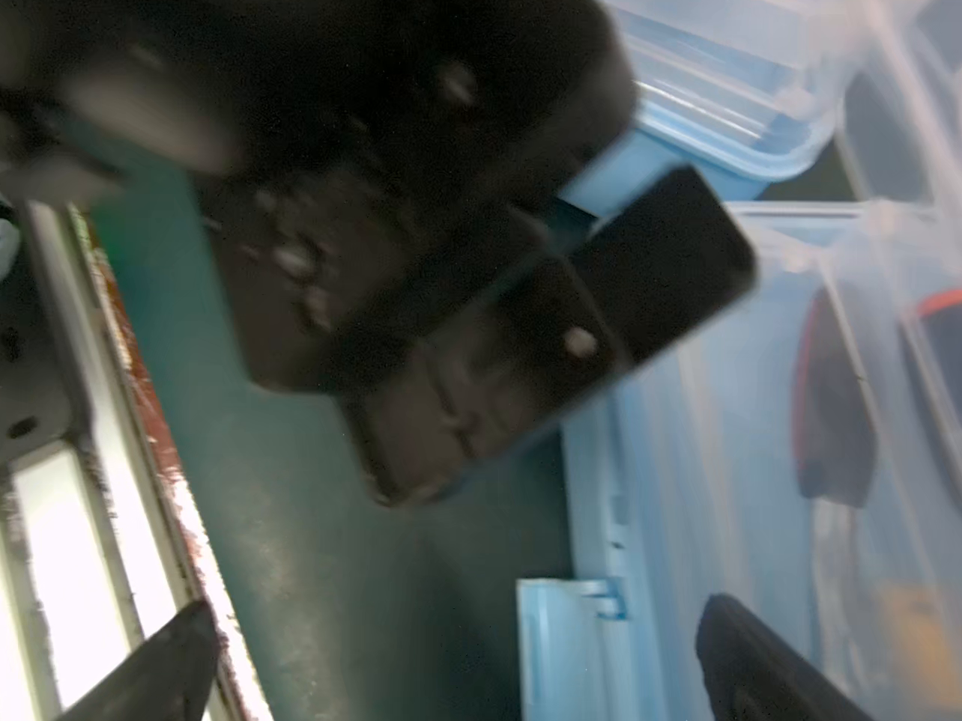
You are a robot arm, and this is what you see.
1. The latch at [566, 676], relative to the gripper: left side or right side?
right
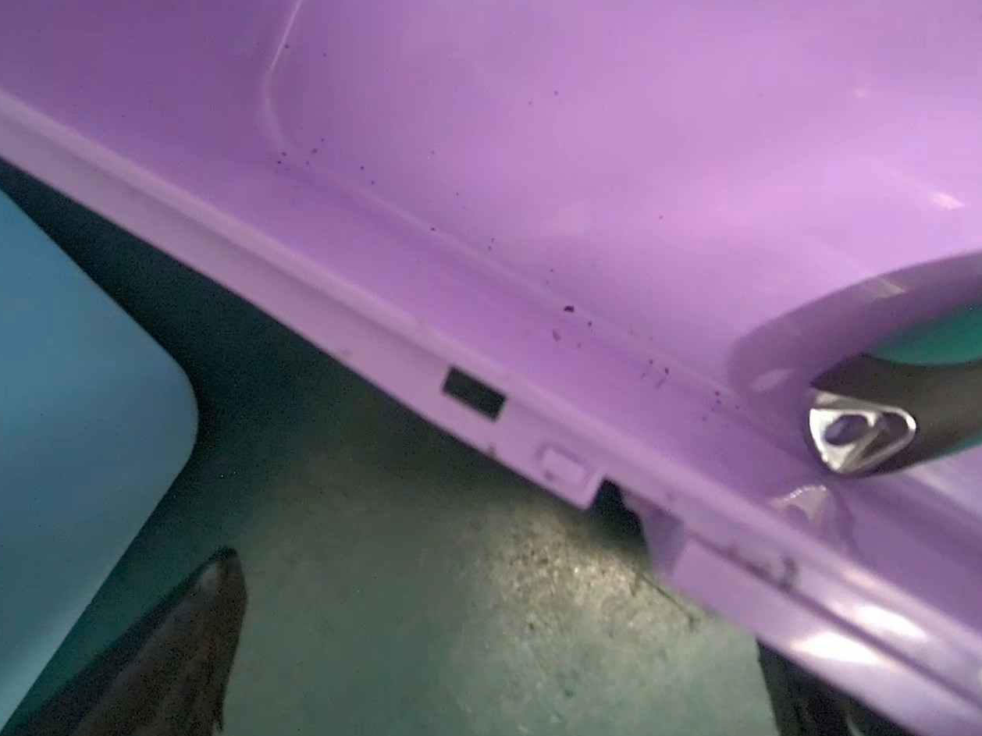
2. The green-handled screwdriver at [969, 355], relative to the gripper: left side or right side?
right
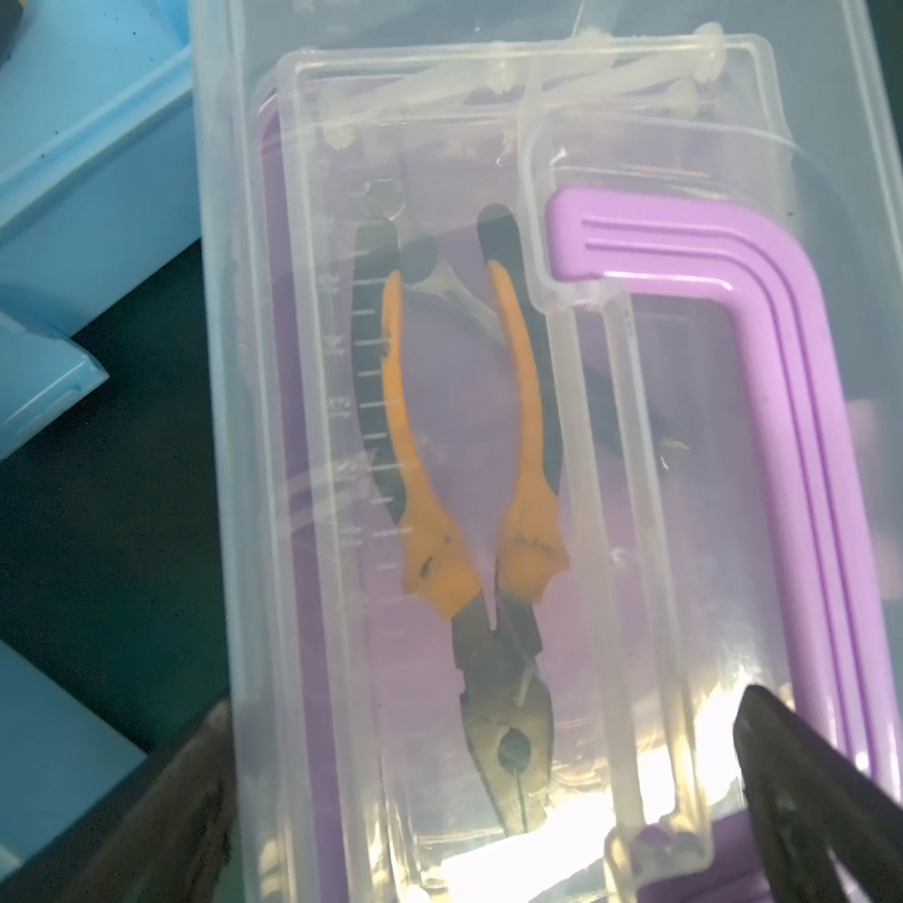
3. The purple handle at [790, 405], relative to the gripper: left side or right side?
right
